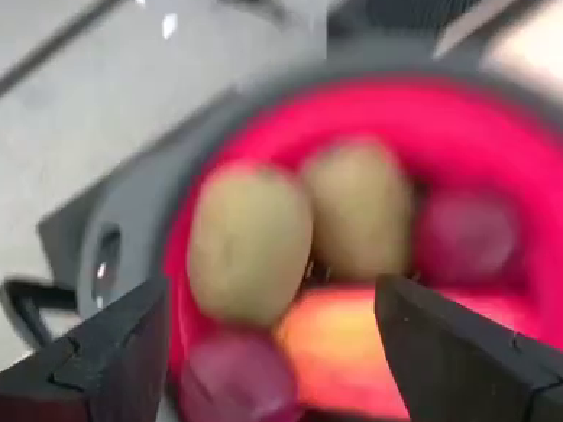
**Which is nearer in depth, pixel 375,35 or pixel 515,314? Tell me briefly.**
Should be pixel 515,314.

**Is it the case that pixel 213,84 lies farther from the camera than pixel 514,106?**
Yes.

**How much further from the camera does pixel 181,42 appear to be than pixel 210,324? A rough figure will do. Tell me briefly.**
Close to 1.26 m.

